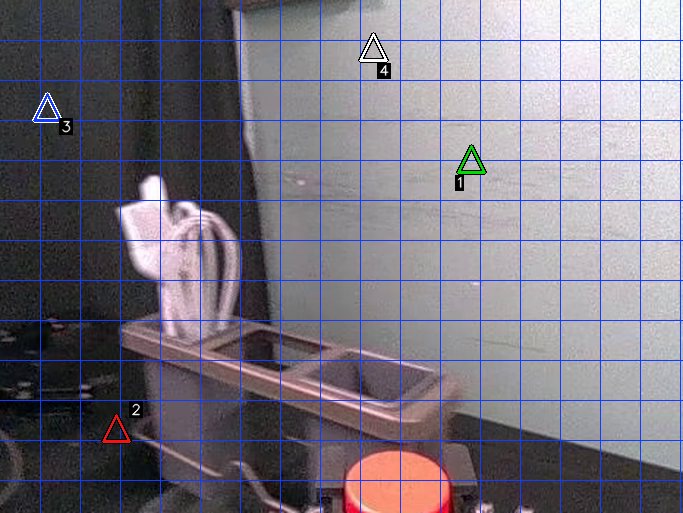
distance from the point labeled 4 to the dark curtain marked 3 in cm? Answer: 48.7
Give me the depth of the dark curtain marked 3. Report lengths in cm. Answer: 84.7
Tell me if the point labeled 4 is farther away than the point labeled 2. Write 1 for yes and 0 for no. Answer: 1
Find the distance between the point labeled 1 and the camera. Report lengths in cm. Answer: 82.2
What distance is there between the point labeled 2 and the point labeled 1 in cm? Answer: 57.0
